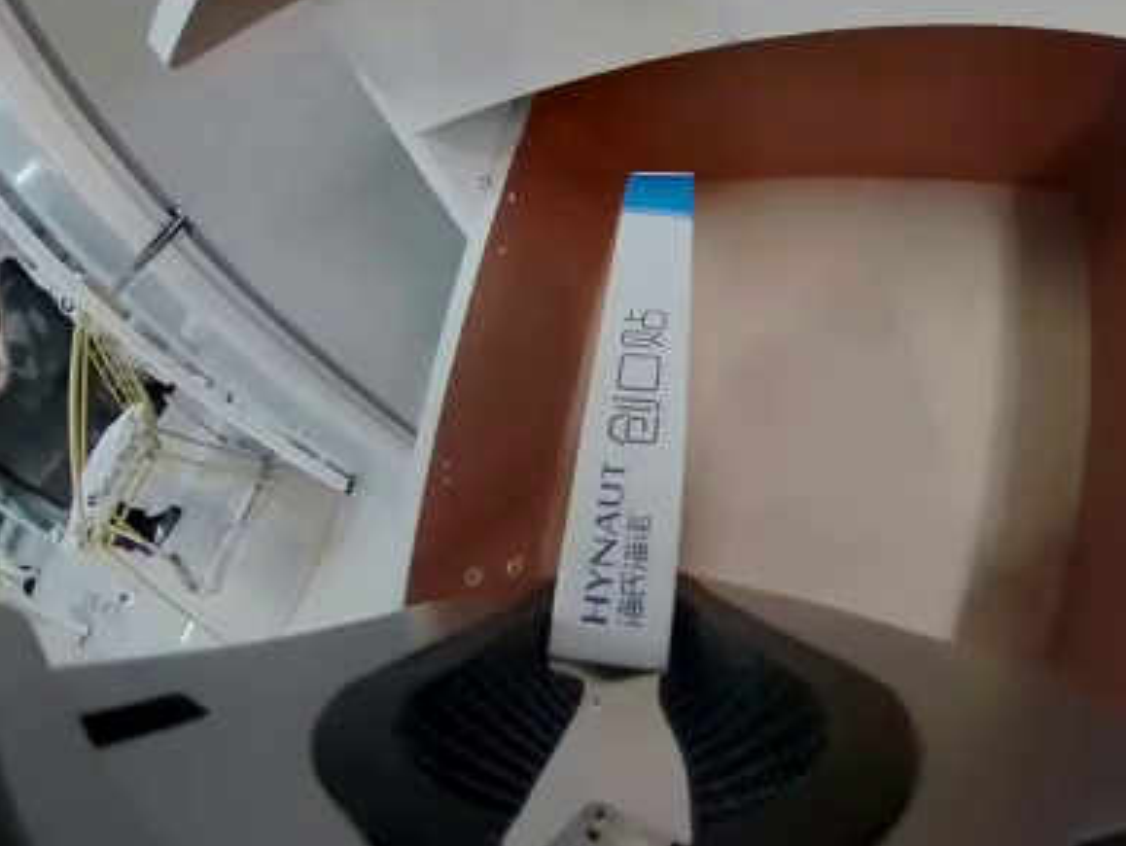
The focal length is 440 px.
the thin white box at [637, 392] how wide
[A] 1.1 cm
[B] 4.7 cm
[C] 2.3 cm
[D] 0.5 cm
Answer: C
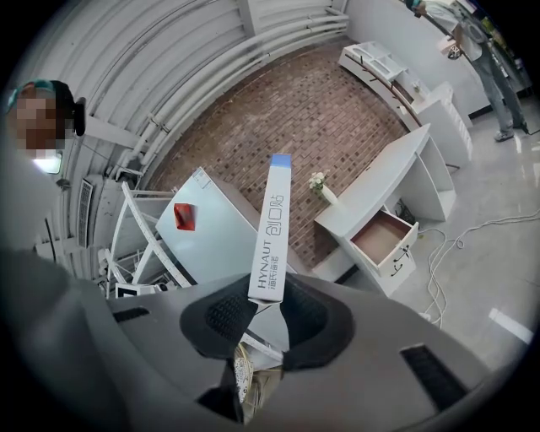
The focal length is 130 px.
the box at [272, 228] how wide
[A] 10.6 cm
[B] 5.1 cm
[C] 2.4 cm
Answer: C
